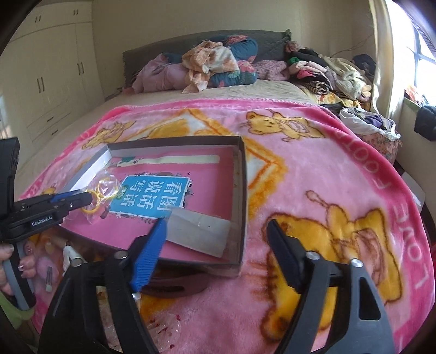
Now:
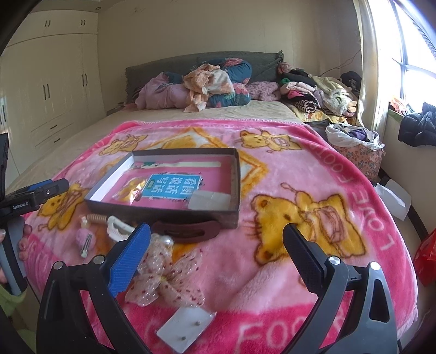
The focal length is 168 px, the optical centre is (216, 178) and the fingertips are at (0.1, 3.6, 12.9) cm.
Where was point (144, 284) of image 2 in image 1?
out of view
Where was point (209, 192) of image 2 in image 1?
[196, 215]
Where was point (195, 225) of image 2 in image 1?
[169, 281]
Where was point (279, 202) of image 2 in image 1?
[306, 226]
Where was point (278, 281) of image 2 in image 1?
out of view
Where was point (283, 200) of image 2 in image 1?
[311, 222]
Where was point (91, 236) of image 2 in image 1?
[52, 268]
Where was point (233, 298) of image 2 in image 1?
out of view
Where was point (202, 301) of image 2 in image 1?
out of view
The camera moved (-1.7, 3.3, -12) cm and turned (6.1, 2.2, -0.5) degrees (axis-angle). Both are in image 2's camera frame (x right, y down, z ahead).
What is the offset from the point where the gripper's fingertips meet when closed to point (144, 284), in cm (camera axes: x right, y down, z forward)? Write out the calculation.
In image 1: out of view, so can't triangulate
Depth by eye ≈ 14.4 cm
Right of the camera ≈ -7.9 cm
Down from the camera ≈ 11.6 cm
From the fingertips = (right, down, depth) - fingertips = (-7.9, 11.6, 14.4) - (0.1, 3.6, 12.9) = (-8.0, 8.0, 1.5) cm
Would closing now pinch that exact spot? no
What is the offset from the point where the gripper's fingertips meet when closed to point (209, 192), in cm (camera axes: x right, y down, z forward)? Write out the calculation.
In image 1: (196, 215)
Lens distortion: small
Without the rotation = (196, 215) rotated by (-6.1, -2.2, 0.5) degrees = (188, 234)
Disparity in y = 234 - 192 = 42 px
Pixels from centre = 234 - 178 = 56 px
Depth = (focal length * move down - pixels from centre * move ahead) / disparity = (168 * 3.3 - 56 * (-12)) / 42 = (554.4 - (-672)) / 42 = 1226.4 / 42 = 29.2 cm
Right of the camera = (x - centre x) * depth / focal length = (209 - 216) * 29.2 / 168 = -1.2 cm
Down from the camera = (y - centre y) * depth / focal length = (192 - 178) * 29.2 / 168 = 2.4 cm
From the fingertips = (right, down, depth) - fingertips = (-1.2, 2.4, 29.2) - (0.1, 3.6, 12.9) = (-1.3, -1.2, 16.3) cm
Would closing now pinch that exact spot? no
